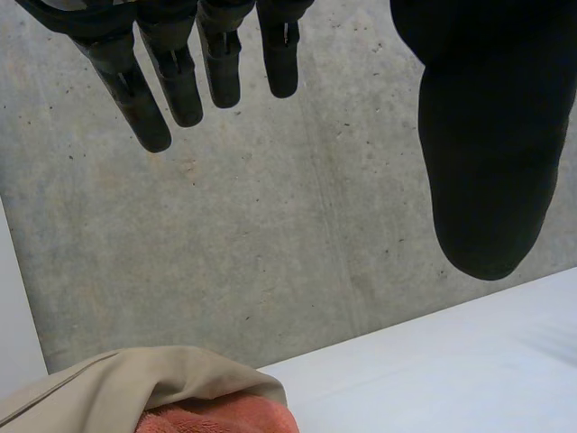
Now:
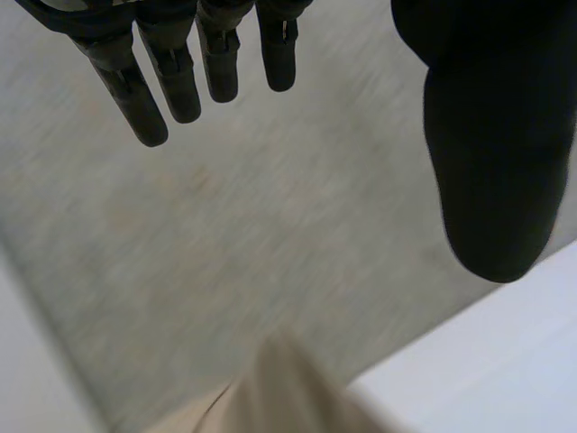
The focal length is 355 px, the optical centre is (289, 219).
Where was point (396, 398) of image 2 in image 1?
[296, 384]
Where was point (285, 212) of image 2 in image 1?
[250, 213]
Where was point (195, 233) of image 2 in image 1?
[170, 210]
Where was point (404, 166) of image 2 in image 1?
[357, 203]
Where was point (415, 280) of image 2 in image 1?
[340, 298]
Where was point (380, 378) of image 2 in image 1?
[289, 368]
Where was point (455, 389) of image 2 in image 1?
[342, 385]
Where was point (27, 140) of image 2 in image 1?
[47, 91]
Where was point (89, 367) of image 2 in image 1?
[47, 299]
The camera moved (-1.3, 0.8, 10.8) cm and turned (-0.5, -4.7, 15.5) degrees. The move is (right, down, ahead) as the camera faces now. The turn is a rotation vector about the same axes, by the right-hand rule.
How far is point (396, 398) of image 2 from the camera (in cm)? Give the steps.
Same point in image 1: (296, 384)
Lens distortion: small
Without the rotation = (296, 384) rotated by (0.5, 4.7, -15.5) degrees = (369, 370)
Disparity in y = 370 - 398 = -28 px
Pixels from centre = 370 - 219 = 151 px
Depth = (focal length * move down - pixels from centre * move ahead) / disparity = (355 * 0.8 - 151 * 10.8) / (-28) = (284 - 1630.8) / (-28) = -1346.8 / (-28) = 48.1 cm
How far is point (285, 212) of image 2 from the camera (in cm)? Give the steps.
Same point in image 1: (250, 213)
Lens distortion: small
Without the rotation = (250, 213) rotated by (0.5, 4.7, -15.5) degrees = (278, 217)
Disparity in x = 278 - 285 = -7 px, too small to triangulate
Estimated depth ~ 58.4 cm
